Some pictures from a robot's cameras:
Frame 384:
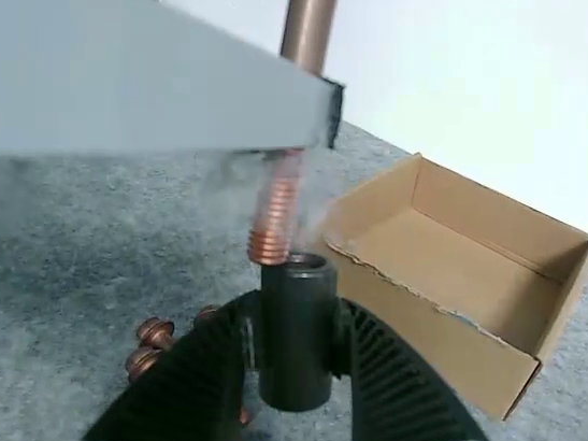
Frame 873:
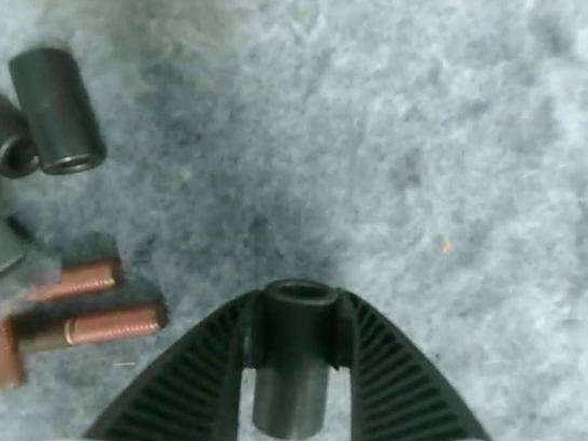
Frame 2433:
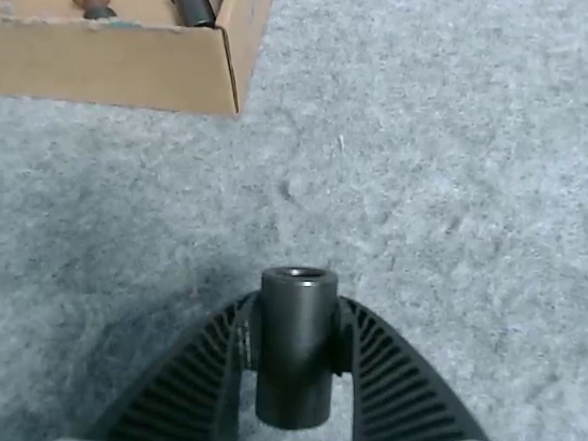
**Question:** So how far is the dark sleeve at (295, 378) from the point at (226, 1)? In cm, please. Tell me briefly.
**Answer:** ~15.6 centimeters

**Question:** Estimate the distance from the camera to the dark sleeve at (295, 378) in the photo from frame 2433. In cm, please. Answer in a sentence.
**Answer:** It's 11.7 centimeters away.

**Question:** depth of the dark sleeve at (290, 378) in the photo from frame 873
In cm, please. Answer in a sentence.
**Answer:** It's roughly 10.9 centimeters from the lens.

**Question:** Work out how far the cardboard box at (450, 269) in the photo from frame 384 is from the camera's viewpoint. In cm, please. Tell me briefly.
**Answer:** Around 35.0 centimeters.

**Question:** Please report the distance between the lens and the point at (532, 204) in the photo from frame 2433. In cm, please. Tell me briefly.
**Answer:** About 20.3 centimeters.

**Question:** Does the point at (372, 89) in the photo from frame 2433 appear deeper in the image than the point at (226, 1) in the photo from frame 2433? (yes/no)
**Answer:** yes

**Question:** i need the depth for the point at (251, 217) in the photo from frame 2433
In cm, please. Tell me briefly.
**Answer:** 20.5 centimeters.

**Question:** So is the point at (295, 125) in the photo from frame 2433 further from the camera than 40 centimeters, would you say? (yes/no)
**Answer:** no

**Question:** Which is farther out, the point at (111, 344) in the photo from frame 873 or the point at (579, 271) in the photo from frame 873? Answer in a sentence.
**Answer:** The point at (111, 344) in the photo from frame 873 is deeper.

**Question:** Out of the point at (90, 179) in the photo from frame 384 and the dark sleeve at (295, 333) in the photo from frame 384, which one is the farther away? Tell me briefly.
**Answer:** the point at (90, 179) in the photo from frame 384

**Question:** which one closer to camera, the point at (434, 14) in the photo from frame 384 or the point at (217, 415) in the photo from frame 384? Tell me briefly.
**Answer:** the point at (217, 415) in the photo from frame 384

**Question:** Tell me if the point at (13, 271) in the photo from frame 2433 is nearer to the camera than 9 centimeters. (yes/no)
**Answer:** no

